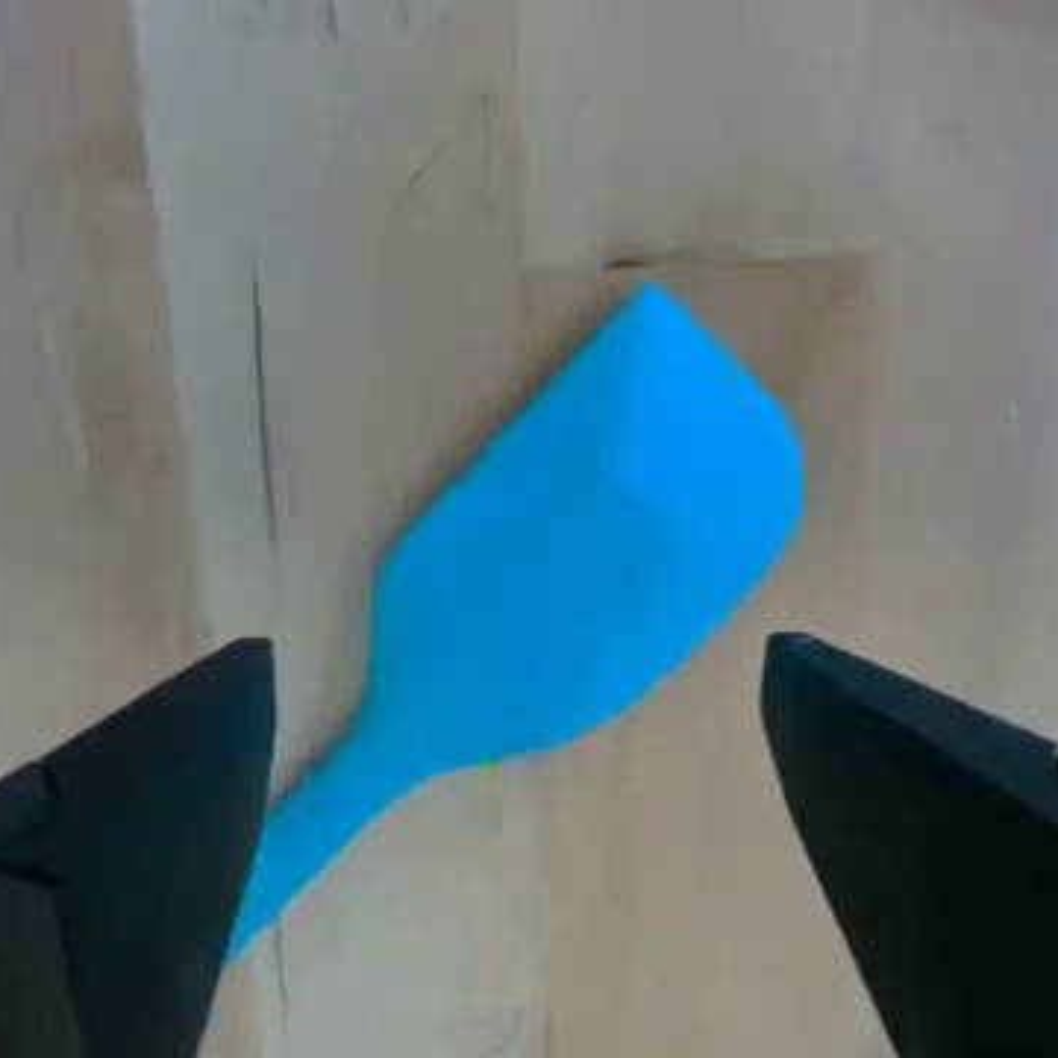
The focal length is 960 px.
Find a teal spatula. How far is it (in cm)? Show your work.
Position in the image: (589, 548)
Opposite edges: (386, 561), (570, 738)
Span in pixels = √((570 - 386)² + (738 - 561)²) = 255 px
Actual span ≈ 3.5 cm
Depth = focal length × actual span / span in pixels = 960 × 3.5 / 255 = 13.2 cm
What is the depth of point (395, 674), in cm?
12.9
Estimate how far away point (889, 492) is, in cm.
12.7
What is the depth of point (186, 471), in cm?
12.7
